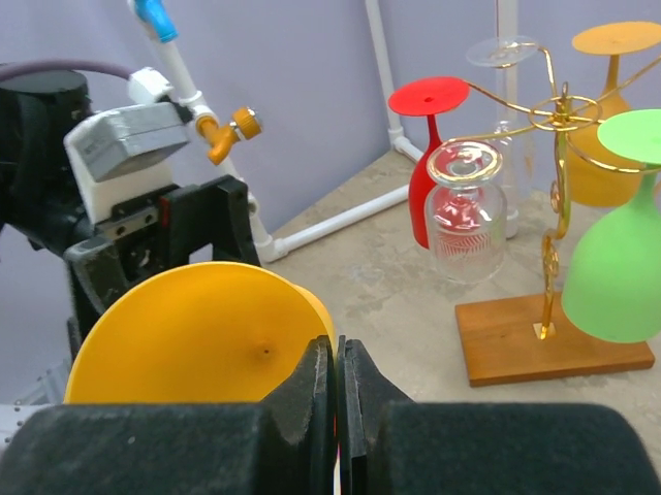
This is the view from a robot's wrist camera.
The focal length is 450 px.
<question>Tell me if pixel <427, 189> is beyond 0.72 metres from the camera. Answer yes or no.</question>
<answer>no</answer>
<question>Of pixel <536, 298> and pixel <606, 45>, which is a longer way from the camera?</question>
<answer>pixel <536, 298></answer>
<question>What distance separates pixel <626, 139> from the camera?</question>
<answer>about 0.289 metres</answer>
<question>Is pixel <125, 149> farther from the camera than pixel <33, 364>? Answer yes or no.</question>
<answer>no</answer>
